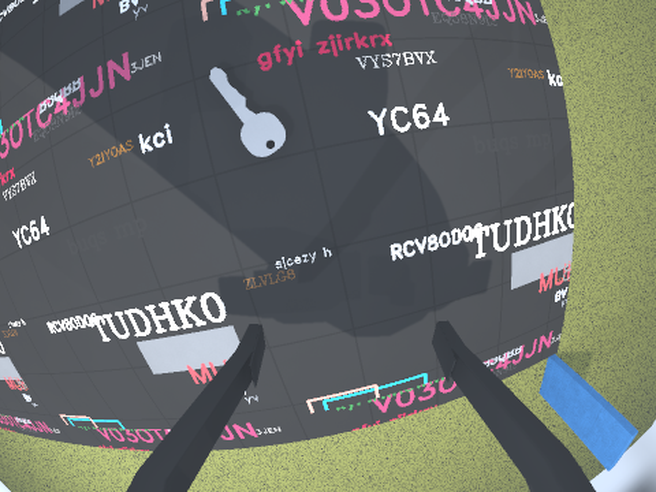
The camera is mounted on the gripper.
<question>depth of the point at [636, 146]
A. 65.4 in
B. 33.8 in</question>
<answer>B</answer>
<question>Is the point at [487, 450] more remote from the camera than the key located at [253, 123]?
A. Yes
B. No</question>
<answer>A</answer>
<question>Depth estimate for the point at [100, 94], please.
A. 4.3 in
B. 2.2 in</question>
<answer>A</answer>
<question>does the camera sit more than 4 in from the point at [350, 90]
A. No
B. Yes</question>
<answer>B</answer>
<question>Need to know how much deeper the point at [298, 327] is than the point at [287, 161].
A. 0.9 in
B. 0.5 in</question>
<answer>A</answer>
